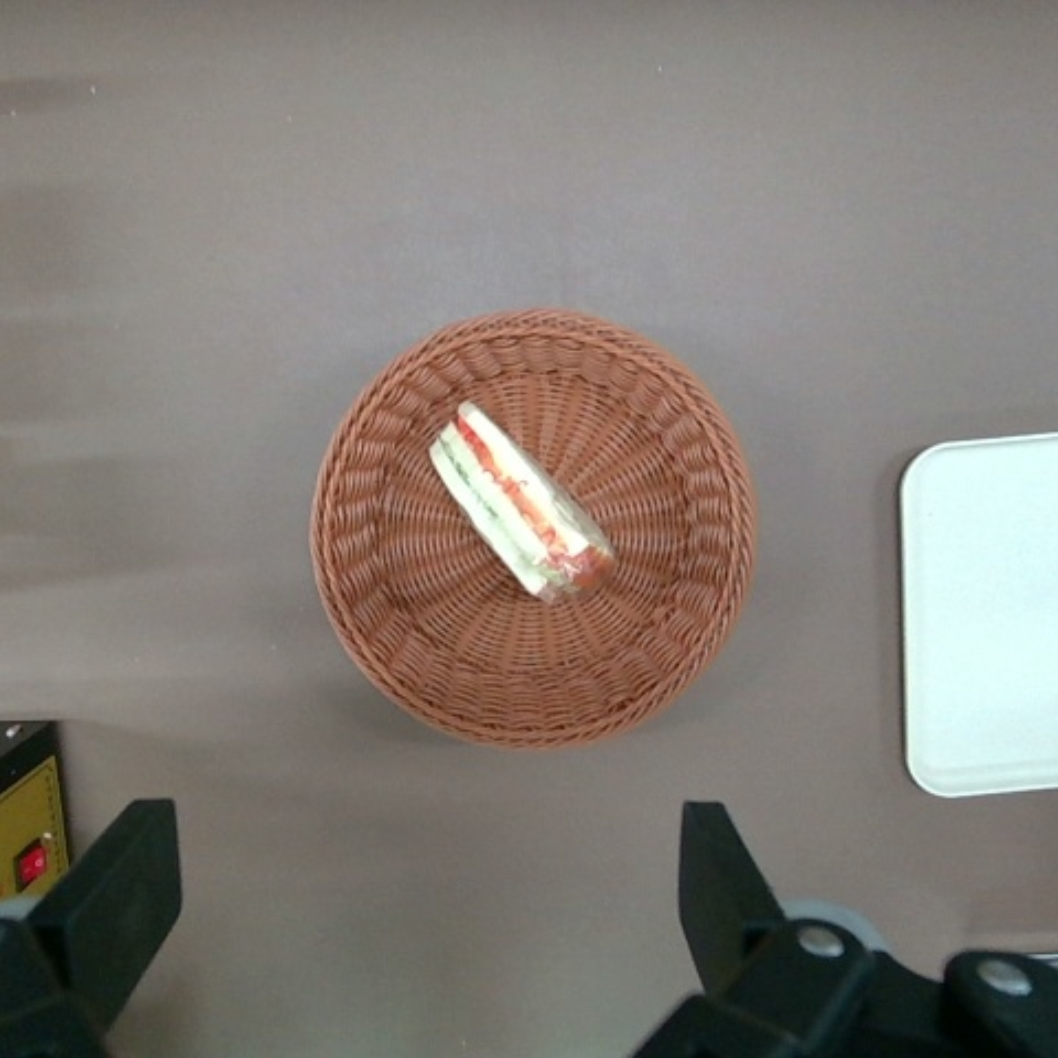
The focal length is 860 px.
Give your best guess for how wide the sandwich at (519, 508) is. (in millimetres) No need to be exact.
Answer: 55 millimetres.
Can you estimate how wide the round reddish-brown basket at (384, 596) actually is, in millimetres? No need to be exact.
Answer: 292 millimetres.
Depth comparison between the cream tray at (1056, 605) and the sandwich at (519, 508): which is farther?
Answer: The cream tray.
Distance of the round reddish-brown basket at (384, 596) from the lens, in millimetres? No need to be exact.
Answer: 608 millimetres.
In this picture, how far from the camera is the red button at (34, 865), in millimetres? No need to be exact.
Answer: 604 millimetres.
